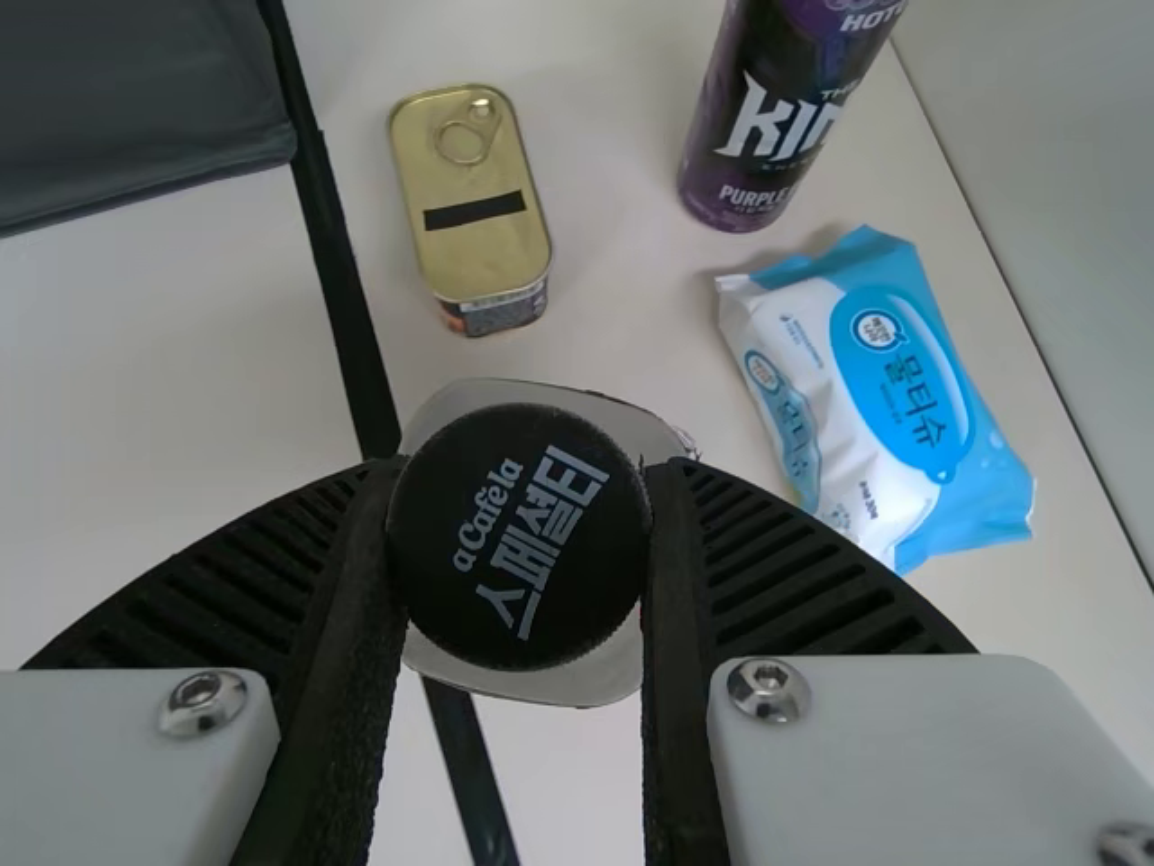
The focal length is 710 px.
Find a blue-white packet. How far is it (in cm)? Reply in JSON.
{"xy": [895, 451], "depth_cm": 27.2}
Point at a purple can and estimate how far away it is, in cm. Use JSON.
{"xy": [790, 58], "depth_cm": 23.7}
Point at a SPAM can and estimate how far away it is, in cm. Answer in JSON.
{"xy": [458, 152], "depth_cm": 30.5}
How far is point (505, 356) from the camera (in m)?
0.33
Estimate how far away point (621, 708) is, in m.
0.30
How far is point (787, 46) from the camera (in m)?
0.23
